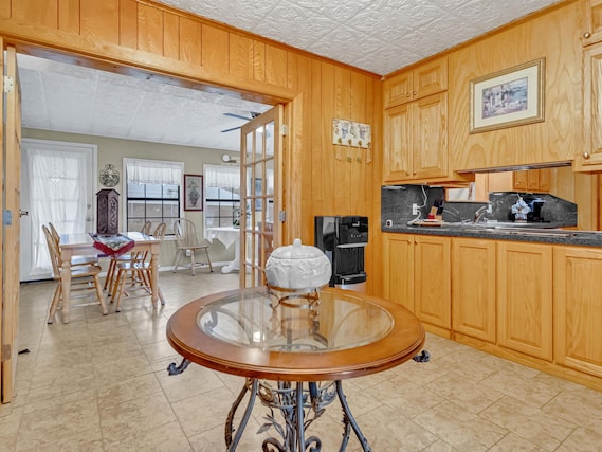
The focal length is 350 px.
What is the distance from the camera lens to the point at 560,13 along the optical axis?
2.12 meters

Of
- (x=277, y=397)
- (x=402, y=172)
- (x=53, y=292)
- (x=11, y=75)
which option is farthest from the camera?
(x=53, y=292)

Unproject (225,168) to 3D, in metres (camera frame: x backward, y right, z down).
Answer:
(-6.78, -1.45, -1.10)

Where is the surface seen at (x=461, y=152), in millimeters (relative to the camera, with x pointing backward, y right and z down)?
(-2704, 1254, -569)

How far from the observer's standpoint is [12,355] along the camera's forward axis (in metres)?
1.94

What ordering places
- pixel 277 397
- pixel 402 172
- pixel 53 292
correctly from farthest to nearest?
pixel 53 292
pixel 402 172
pixel 277 397

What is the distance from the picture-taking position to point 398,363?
2.69ft

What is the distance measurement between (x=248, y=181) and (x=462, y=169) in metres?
1.89

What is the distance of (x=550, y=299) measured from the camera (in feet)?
6.90

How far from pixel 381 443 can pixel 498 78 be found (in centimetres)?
244

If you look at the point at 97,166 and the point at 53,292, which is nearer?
the point at 53,292

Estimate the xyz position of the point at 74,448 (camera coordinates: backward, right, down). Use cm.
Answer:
(-151, -97, 95)

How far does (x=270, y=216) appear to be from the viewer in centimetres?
298

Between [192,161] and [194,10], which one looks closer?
[194,10]

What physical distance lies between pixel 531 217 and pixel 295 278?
3.68 meters

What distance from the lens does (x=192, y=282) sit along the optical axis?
521 centimetres

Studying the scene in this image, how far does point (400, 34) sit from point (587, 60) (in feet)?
3.74

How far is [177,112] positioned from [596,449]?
4684 millimetres

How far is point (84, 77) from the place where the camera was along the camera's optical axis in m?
3.14

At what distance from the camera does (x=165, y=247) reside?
6.17 meters

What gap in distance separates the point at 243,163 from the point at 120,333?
1861 millimetres

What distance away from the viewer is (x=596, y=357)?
6.31 ft

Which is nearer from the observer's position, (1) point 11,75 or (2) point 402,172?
(1) point 11,75
